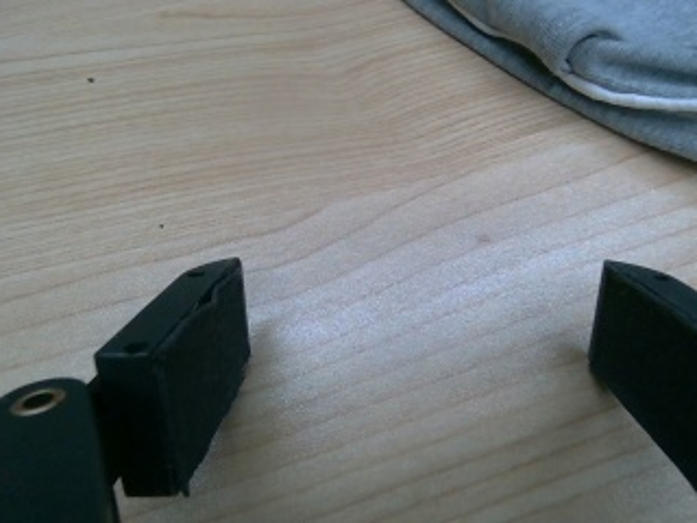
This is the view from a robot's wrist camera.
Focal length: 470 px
Q: Is point (356,365) at a shallower depth than point (454,73)?
A: Yes
Q: Checking: how far is point (478,467) from my camera right now?
A: 9.0 centimetres
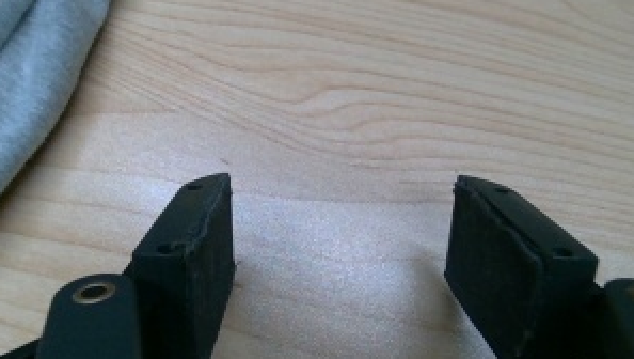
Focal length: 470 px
Q: Is point (252,285) at a shallower depth than point (103,125)?
A: Yes
Q: Checking: how far is point (483,77) from my camera right now?
A: 14.5 centimetres
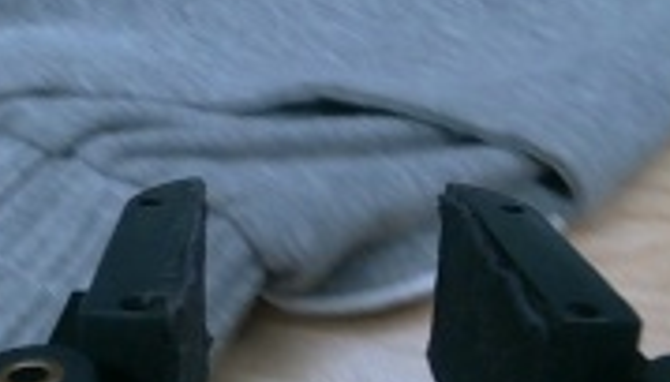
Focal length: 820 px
Q: Is point (615,110) at a shallower depth than point (1,204)?
A: No
Q: Checking: how far is point (290,35) from my camera right now?
A: 17.5 centimetres
